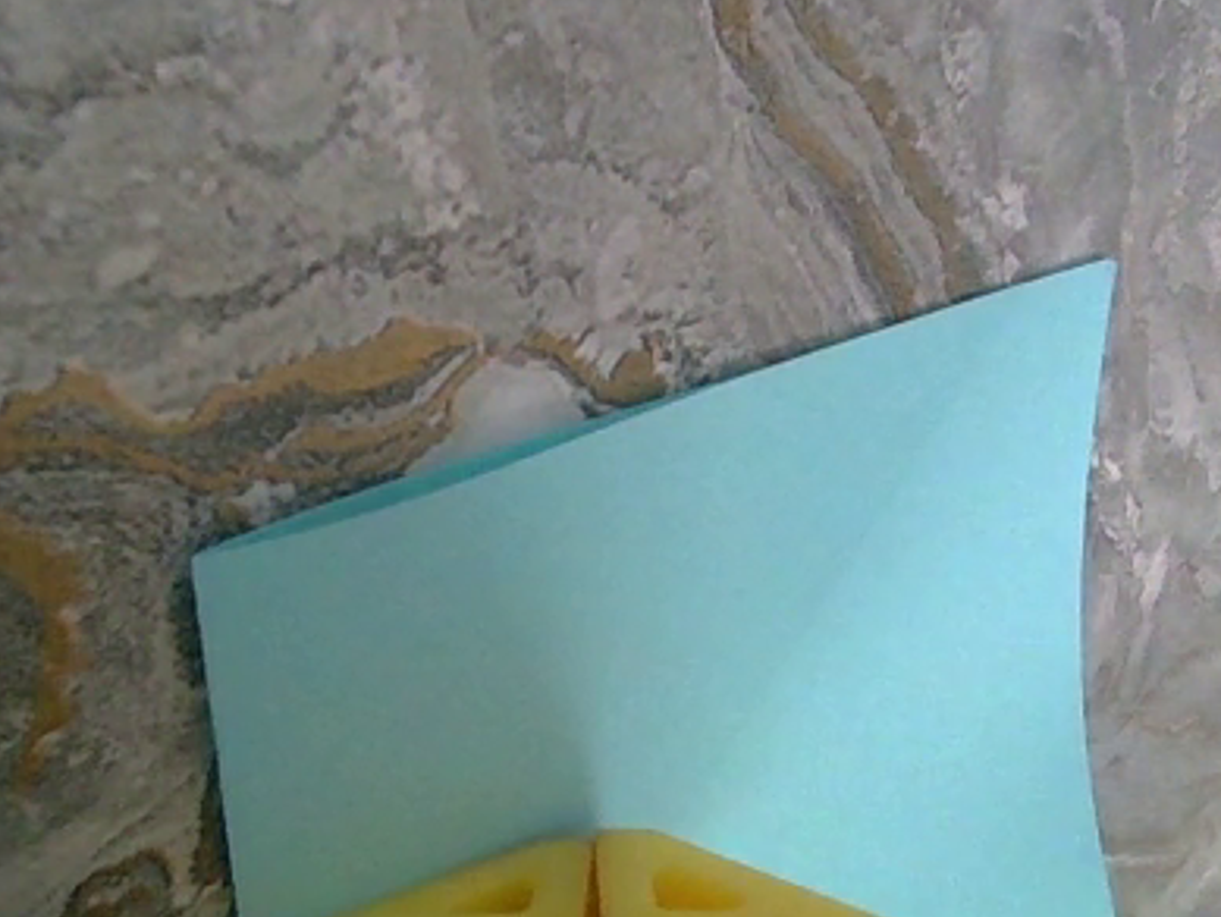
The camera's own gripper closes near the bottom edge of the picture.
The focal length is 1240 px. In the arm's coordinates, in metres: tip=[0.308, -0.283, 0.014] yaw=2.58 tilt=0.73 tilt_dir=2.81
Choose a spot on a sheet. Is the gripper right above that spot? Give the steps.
Sheet: pixel (736, 626)
Spot straight below the gripper: (574, 895)
Error right in the image ≈ 0.016 m
Error up in the image ≈ 0.017 m
Image right, in the arm's axes = (cos(yaw), sin(yaw)) = (cos(2.58), sin(2.58)) = (-0.846, 0.533)
Image up, in the arm's axes = (-sin(yaw), cos(yaw)) = (-0.533, -0.846)
Move = error right · image right + error up · image up = 0.016 · (-0.846, 0.533) + 0.017 · (-0.533, -0.846) = (-0.023, -0.006) m
Goal = tip + move = (0.308, -0.283) + (-0.023, -0.006) = (0.285, -0.289) m
Distance to move = √((-0.023)² + (-0.006)²) = 0.024 m
Lined up (within 0.02 m)? 0.024 ≥ 0.02, so no
